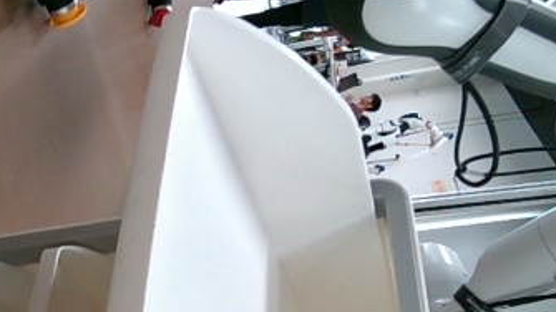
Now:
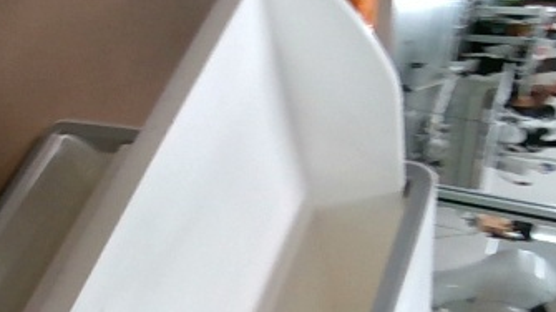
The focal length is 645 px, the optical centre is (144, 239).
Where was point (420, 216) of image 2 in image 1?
[405, 232]
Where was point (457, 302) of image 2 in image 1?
hidden
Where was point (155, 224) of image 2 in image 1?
out of view
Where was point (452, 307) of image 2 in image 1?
out of view
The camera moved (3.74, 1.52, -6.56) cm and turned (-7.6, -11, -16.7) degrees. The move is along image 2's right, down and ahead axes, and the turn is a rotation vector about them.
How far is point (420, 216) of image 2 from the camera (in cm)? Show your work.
Same point in image 1: (405, 232)
Lens distortion: small
With the camera's turn undone = (405, 232) rotated by (7.6, 11, 16.7) degrees = (565, 245)
Shift in x = 565 - 420 = 145 px
Pixels from centre = 565 - 144 = 421 px
Depth = (focal length · move right - pixels from centre · move ahead) / shift = (645 · 3.74 - 421 · (-6.56)) / 145 = (2412.3 - (-2761.76)) / 145 = 5174.06 / 145 = 35.7 cm
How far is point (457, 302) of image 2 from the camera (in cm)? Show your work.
Same point in image 1: hidden, so can't triangulate
Estimated depth ≈ 88.9 cm
